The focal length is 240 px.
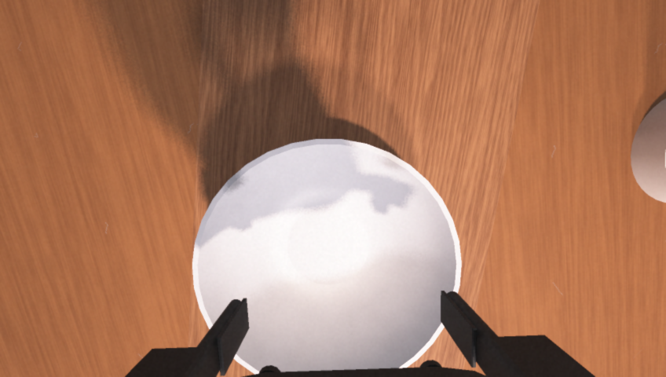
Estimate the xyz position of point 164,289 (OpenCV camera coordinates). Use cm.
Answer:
(-13.8, 8.3, 19.8)

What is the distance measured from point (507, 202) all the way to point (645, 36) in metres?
0.16

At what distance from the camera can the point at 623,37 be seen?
7.12 inches

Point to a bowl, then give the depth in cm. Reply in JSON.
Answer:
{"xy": [328, 258], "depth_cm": 19.1}

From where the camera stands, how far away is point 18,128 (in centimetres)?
17.9

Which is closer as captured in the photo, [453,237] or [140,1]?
[453,237]

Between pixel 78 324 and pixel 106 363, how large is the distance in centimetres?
4.0

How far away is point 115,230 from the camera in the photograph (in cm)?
19.1

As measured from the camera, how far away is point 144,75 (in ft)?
0.58

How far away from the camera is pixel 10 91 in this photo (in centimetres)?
17.6

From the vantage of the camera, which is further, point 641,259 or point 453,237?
point 641,259

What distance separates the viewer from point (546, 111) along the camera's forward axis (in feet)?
0.61

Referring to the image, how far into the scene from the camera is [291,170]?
161 millimetres

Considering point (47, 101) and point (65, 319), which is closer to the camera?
point (47, 101)

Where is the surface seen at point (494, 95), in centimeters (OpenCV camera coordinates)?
(12.1, -7.0, 18.2)

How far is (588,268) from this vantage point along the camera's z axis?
8.06 inches

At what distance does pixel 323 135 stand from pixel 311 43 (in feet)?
0.21

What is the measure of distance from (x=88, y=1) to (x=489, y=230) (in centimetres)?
34.1
